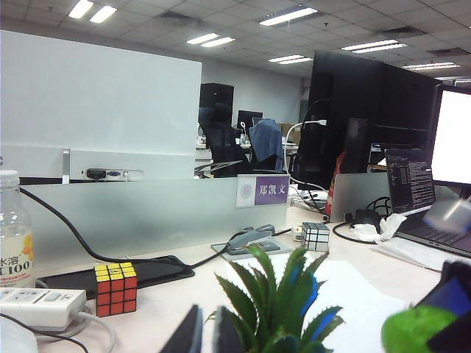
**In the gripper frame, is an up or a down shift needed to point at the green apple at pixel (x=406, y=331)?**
It's down in the gripper's frame.

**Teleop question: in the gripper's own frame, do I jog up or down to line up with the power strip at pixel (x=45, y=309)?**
The gripper should go down.

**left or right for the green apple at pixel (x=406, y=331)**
My answer: right.

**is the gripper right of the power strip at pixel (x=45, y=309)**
Yes

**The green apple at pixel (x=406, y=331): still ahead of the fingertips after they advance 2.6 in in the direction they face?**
Yes

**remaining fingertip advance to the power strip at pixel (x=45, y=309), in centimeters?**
Roughly 23.1 cm.

